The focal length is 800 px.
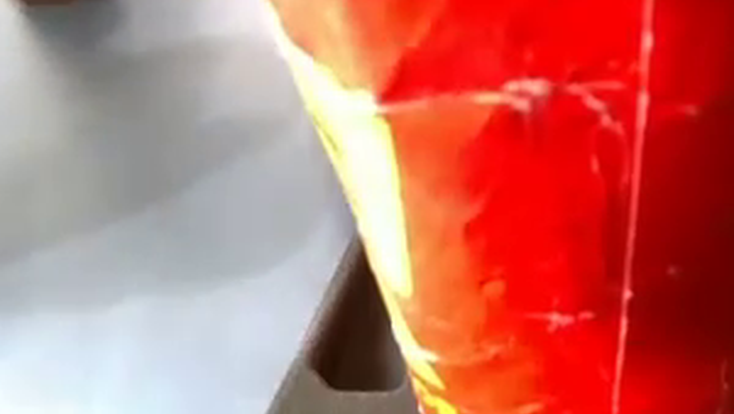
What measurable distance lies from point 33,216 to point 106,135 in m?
0.041

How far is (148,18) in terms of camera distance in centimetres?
36.6

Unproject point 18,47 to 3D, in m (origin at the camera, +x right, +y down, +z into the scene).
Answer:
(-0.144, -0.068, 0.364)

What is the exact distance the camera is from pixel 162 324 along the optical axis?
0.259m

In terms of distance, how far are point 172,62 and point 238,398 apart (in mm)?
161

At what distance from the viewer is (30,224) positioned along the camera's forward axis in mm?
295

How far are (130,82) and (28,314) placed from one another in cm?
10.9

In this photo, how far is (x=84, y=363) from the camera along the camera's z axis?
255 millimetres

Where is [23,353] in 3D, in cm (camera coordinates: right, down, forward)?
(-10.0, 4.3, 26.1)

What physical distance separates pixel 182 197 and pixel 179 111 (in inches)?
1.77

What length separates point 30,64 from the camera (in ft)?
1.166

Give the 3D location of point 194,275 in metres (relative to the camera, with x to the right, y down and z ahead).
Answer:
(-0.053, 0.022, 0.270)

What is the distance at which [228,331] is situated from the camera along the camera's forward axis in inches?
9.99

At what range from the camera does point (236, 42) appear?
0.347 metres

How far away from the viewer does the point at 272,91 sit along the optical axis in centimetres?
32.3

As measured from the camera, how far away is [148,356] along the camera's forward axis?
0.253 metres
